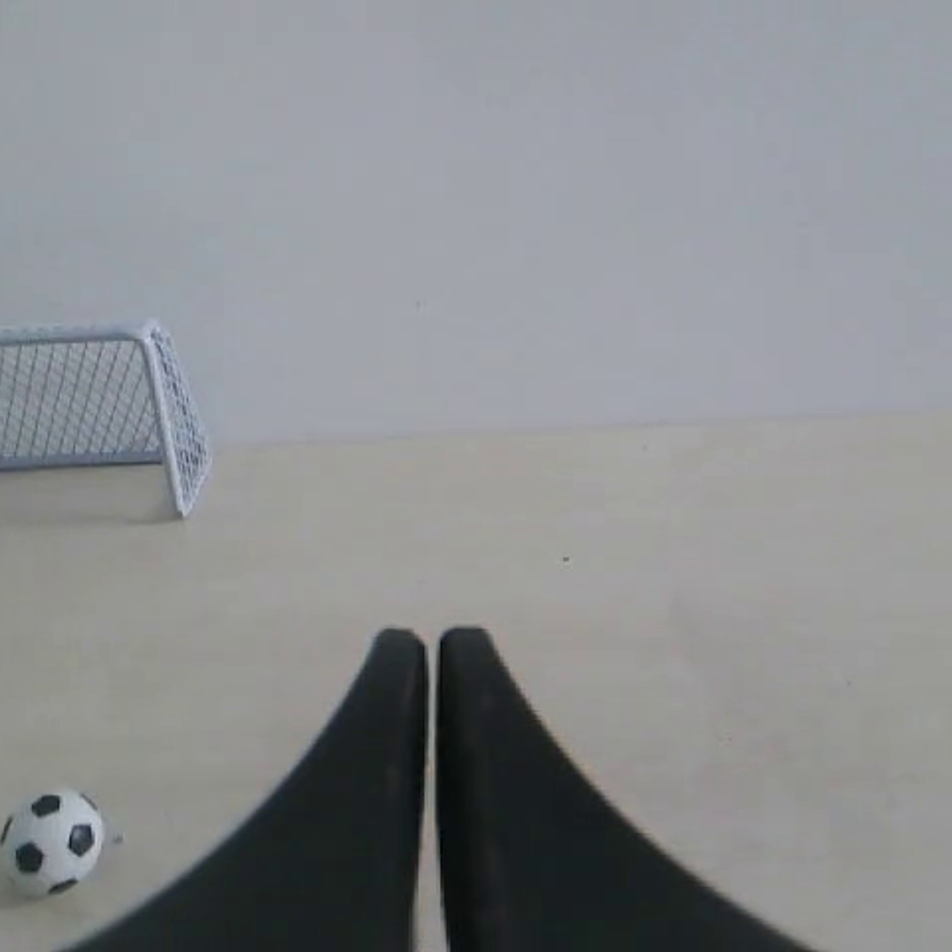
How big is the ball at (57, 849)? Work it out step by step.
True size ~ 3.4 cm
Endpoints: (38, 796), (71, 887)
Size in the image = sqrt((71 - 38)**2 + (887 - 796)**2) = 97 px
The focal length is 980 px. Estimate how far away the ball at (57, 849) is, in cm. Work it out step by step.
Distance = focal length * true size / size in the image = 980 * 3.4 / 97 = 34.4 cm
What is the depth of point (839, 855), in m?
0.357
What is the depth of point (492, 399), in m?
0.685
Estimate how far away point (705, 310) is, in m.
0.653
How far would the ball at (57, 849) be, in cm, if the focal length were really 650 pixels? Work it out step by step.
Distance = focal length * true size / size in the image = 650 * 3.4 / 97 = 22.8 cm
